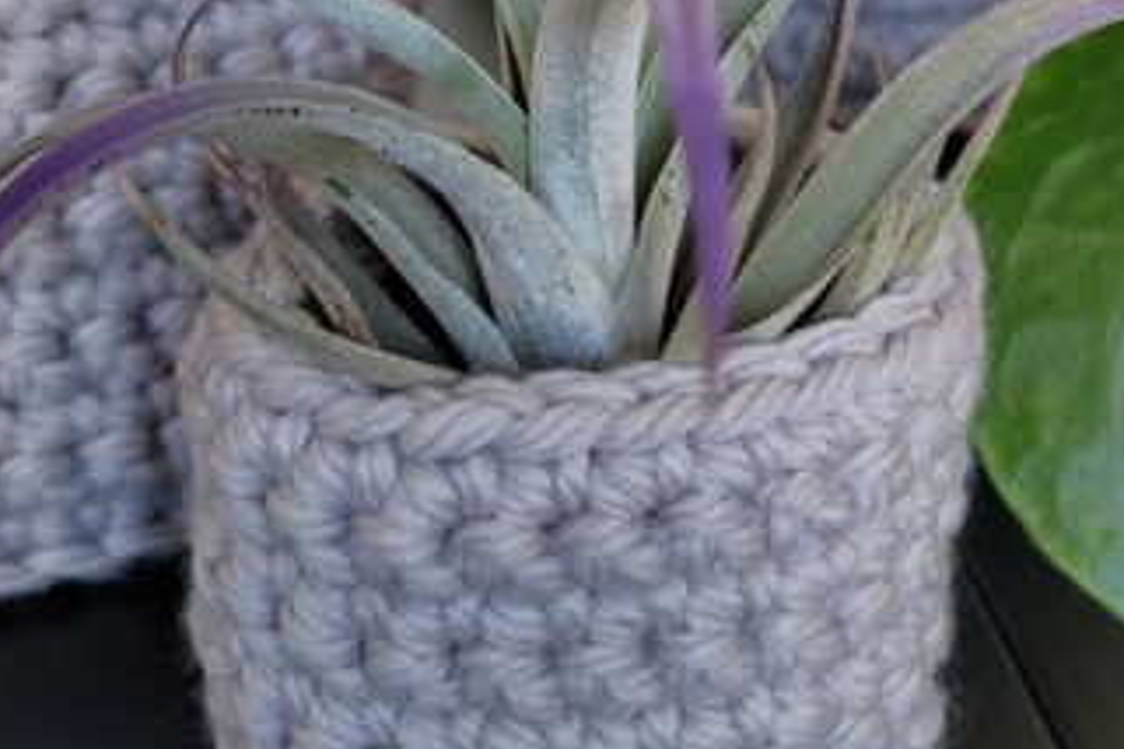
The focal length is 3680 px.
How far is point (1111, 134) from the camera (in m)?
0.42
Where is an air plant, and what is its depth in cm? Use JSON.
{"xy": [590, 47], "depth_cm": 35.4}
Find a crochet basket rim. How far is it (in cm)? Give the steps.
Position in the image: (583, 383)
Edge pixels: (183, 369), (968, 292)
Size in the image = sqrt((968 - 183)^2 + (369 - 292)^2) = 789 px
Actual size: about 7.9 cm
Distance = focal length * actual size / size in the image = 3680 * 7.9 / 789 = 36.8 cm
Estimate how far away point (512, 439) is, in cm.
35.4
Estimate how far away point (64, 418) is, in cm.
42.6
